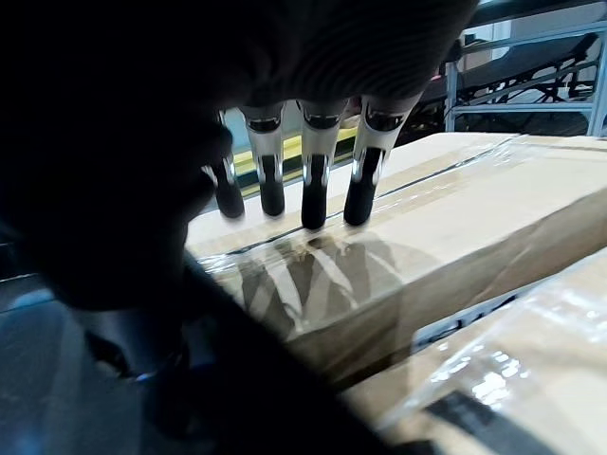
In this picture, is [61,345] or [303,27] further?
[61,345]

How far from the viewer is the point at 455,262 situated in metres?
0.107

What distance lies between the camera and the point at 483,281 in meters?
0.113

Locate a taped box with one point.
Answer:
(455,208)

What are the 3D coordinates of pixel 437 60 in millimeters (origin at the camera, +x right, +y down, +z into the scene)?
(34, -42, 67)

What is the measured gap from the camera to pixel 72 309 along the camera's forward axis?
0.062 m

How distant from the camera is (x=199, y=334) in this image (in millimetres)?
98

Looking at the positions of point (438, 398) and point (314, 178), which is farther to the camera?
point (314, 178)

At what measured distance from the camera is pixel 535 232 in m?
0.119

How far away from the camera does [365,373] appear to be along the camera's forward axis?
0.334 feet

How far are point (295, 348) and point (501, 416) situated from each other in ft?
0.191

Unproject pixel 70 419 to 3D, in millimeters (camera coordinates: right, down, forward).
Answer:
(-74, 60, 93)

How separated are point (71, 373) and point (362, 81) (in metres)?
0.140

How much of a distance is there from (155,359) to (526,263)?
0.145 metres

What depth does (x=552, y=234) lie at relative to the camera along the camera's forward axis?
0.123 metres

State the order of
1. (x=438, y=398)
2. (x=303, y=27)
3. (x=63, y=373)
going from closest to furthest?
1. (x=303, y=27)
2. (x=438, y=398)
3. (x=63, y=373)

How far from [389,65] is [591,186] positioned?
139 millimetres

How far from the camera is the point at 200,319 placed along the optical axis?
0.103 meters
